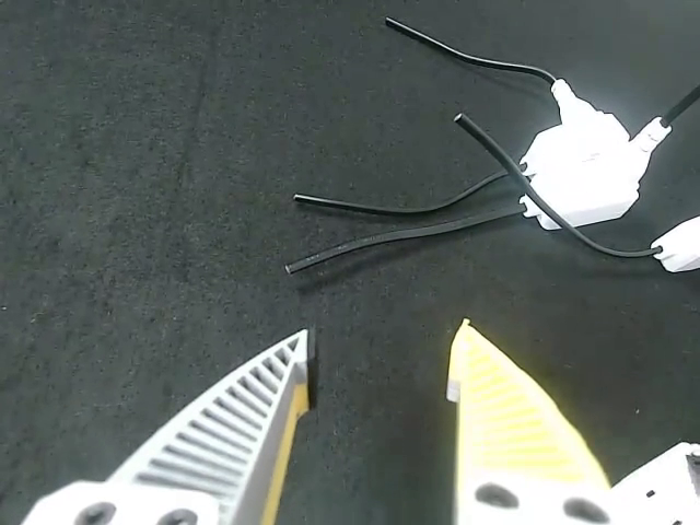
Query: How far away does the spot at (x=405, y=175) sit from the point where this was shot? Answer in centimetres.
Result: 27.7 cm
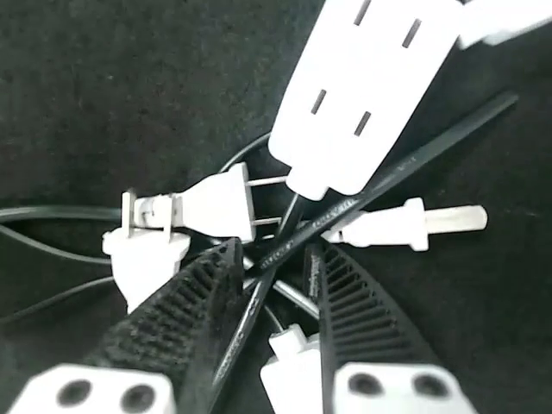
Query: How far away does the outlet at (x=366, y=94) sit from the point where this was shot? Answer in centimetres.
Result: 10.0 cm
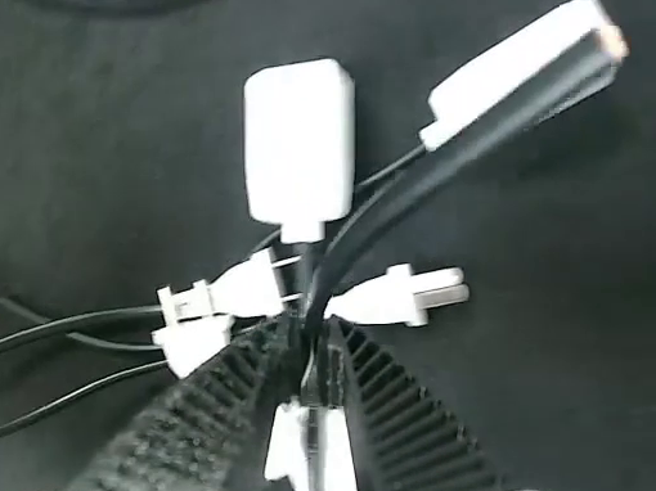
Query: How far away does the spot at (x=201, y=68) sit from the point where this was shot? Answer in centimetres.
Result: 21.6 cm
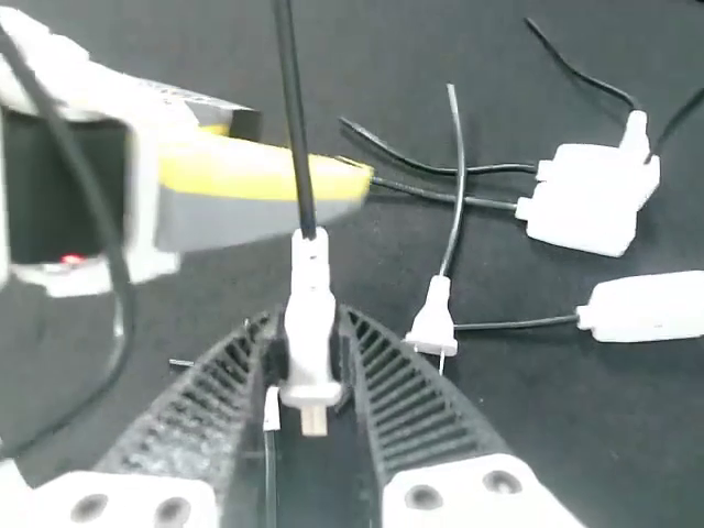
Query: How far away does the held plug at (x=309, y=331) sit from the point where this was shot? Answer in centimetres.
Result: 12.1 cm
